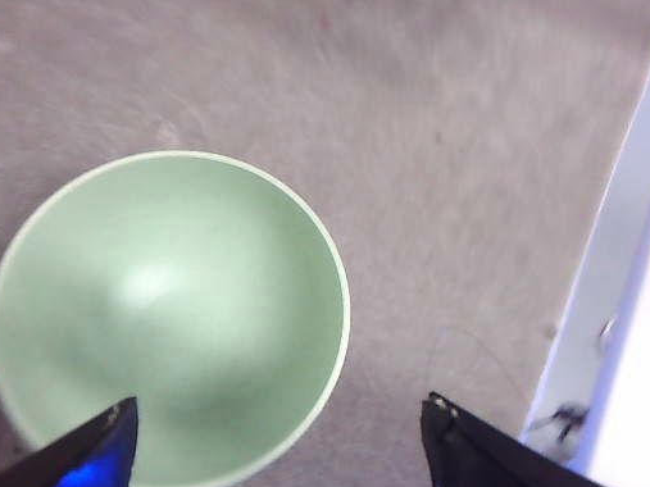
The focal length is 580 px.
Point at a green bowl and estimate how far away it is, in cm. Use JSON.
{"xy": [176, 282], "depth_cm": 34.3}
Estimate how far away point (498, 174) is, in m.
0.42
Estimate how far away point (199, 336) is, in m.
0.34
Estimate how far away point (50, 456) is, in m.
0.08
